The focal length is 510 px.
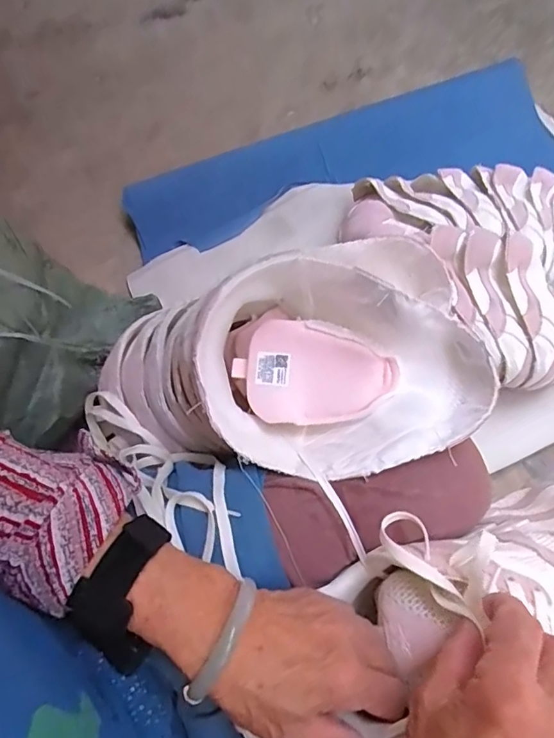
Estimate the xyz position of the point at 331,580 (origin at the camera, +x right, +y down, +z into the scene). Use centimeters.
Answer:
(3.8, 14.6, 35.3)

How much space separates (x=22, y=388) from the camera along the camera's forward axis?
649 millimetres

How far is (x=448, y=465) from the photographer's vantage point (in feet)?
1.127

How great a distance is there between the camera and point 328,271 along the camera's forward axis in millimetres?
351

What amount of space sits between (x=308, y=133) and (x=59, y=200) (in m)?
0.548

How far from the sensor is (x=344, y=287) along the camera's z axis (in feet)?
1.184

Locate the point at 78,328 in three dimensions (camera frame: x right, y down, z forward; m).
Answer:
(-0.285, -0.057, 0.731)

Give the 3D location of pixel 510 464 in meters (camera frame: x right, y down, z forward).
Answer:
(0.317, 0.129, 0.692)

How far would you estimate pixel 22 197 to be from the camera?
1055 mm

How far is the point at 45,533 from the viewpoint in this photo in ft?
0.864

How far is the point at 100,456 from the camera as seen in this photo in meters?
0.331

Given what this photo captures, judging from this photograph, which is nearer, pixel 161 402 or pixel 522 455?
pixel 161 402

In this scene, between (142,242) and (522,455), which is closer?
(522,455)

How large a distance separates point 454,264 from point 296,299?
0.342 m

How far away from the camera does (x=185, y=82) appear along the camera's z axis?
3.436 feet

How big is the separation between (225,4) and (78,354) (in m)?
0.984

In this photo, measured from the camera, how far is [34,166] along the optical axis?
3.403 feet

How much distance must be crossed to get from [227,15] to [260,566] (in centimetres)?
133.5

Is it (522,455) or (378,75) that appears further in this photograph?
(378,75)

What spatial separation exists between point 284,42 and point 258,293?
0.899 m

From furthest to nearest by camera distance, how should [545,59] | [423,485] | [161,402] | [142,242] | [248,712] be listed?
[545,59] → [142,242] → [161,402] → [423,485] → [248,712]

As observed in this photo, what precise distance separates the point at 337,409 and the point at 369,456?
0.046 meters

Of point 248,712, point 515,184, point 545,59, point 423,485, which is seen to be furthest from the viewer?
point 545,59
